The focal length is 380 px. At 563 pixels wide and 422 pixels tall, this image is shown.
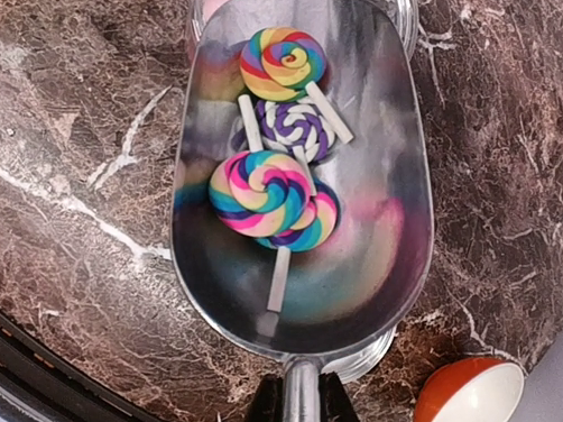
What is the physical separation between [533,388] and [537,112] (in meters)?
0.353

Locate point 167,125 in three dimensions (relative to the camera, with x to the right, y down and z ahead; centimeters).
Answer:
(-6.4, -4.8, 20.6)

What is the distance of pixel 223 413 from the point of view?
0.263m

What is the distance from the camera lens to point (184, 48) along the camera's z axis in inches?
7.79

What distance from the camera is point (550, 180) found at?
0.303 metres

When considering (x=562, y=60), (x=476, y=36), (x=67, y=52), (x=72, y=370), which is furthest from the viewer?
(x=562, y=60)

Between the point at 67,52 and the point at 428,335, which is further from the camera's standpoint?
the point at 428,335

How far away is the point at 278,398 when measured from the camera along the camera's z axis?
0.265 feet

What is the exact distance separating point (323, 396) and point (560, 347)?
18.88 inches

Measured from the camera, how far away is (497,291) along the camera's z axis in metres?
0.313

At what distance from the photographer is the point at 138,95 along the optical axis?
19.8cm

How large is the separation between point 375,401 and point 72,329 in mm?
249

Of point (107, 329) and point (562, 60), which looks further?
point (562, 60)

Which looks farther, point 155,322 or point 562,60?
point 562,60

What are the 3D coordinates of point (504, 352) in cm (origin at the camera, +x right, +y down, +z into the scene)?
(23.5, 15.4, 34.3)

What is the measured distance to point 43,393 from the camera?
22.0cm

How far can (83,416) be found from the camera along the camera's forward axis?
0.760 feet

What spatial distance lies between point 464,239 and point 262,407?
260mm

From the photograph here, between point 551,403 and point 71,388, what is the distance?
52.8cm

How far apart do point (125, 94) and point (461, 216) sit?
0.252 metres

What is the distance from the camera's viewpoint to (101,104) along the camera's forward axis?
0.633 ft

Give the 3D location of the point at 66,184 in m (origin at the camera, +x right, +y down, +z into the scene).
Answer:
(-0.124, -0.014, 0.197)

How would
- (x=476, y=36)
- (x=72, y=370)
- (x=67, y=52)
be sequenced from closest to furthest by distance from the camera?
(x=67, y=52)
(x=72, y=370)
(x=476, y=36)
